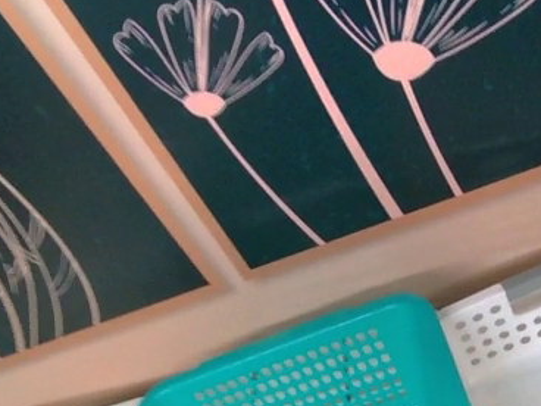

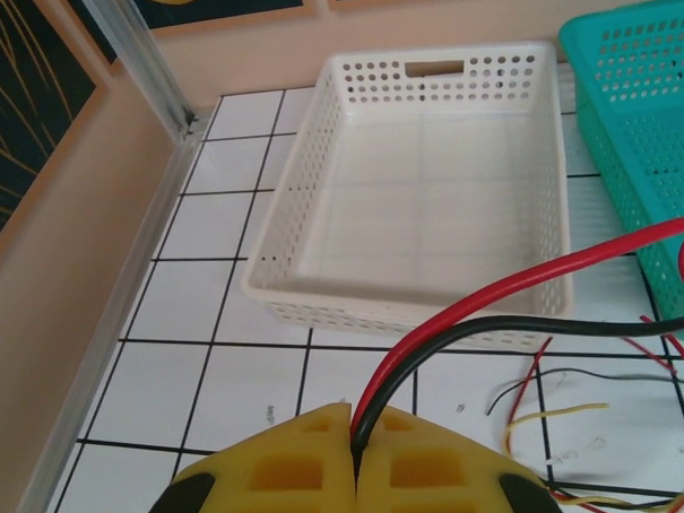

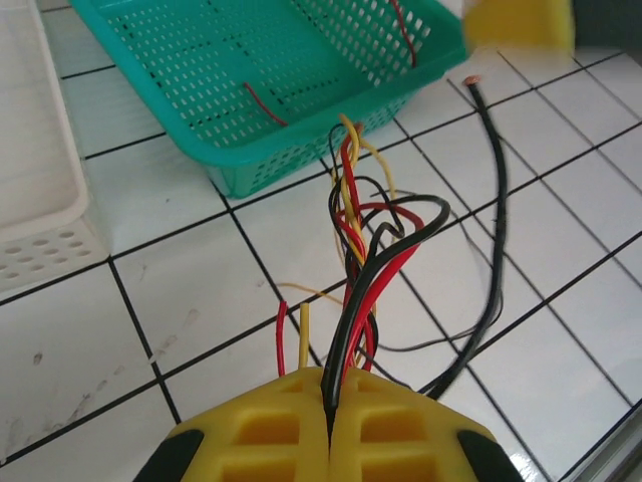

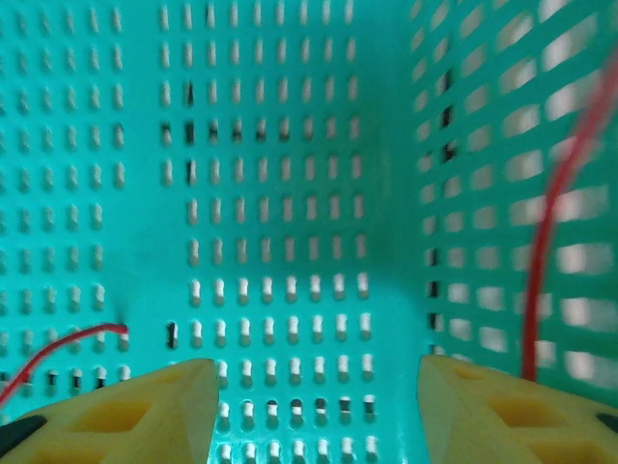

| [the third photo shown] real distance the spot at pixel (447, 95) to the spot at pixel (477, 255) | 20.0 cm |
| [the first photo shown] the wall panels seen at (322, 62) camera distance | 42.1 cm |
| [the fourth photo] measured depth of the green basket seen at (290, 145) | 14.5 cm |
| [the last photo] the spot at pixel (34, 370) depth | 14.0 cm |
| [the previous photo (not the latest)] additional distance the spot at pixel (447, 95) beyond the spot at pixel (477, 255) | 9.3 cm |
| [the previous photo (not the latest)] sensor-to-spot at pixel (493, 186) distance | 39.4 cm |
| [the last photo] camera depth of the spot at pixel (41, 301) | 14.2 cm |
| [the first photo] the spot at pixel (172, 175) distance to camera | 48.1 cm |
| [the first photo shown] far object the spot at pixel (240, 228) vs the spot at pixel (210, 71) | the spot at pixel (240, 228) |
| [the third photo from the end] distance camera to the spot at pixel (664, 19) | 43.8 cm |
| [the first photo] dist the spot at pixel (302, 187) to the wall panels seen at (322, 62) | 10.9 cm |
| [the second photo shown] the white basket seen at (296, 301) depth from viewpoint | 35.3 cm |
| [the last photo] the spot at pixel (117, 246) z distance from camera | 14.3 cm |
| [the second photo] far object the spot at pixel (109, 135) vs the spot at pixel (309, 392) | the spot at pixel (109, 135) |
